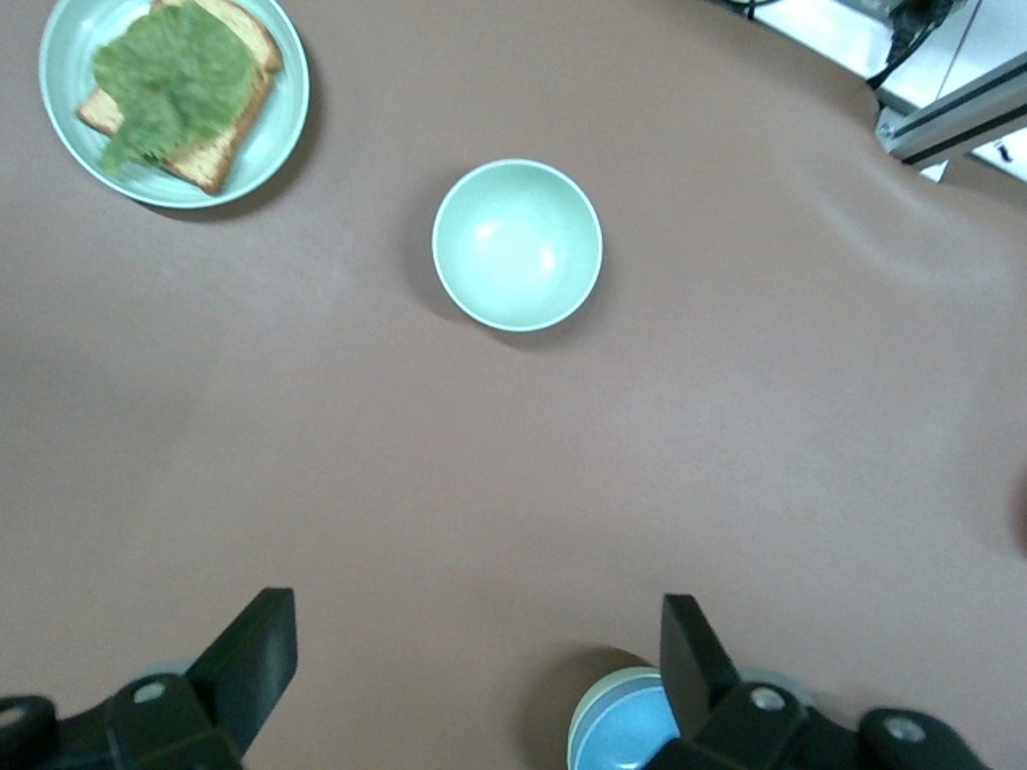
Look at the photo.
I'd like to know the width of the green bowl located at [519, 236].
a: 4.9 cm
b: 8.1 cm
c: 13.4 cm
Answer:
c
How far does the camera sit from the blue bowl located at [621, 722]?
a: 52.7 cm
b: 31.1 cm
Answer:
a
